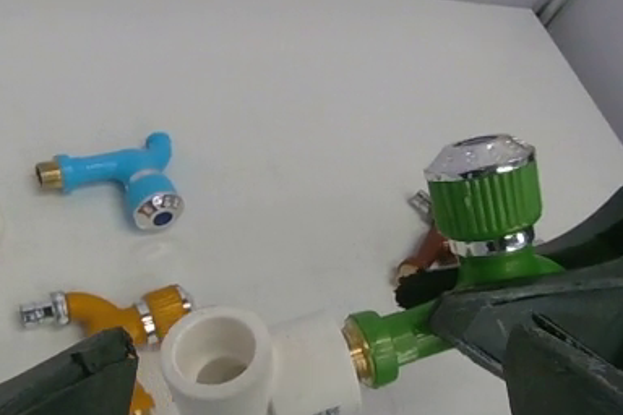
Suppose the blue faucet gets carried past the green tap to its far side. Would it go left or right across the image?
right

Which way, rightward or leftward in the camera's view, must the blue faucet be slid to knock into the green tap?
rightward

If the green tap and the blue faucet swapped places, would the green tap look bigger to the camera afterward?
no

